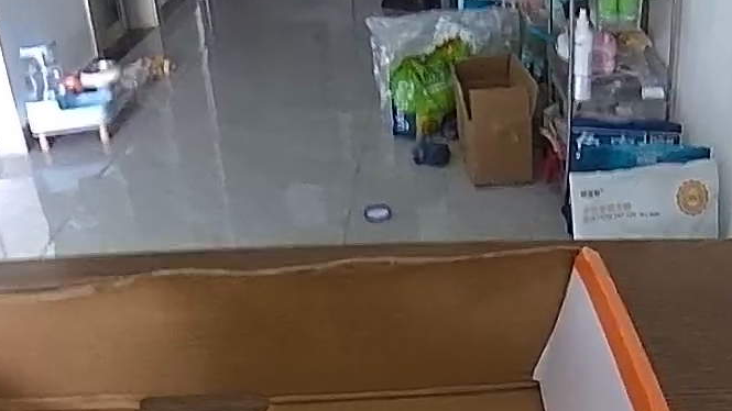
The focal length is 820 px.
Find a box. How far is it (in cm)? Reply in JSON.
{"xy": [494, 92], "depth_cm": 201.1}
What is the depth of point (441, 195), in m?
2.153
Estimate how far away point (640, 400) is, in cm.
24.0
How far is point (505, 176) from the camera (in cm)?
211.7
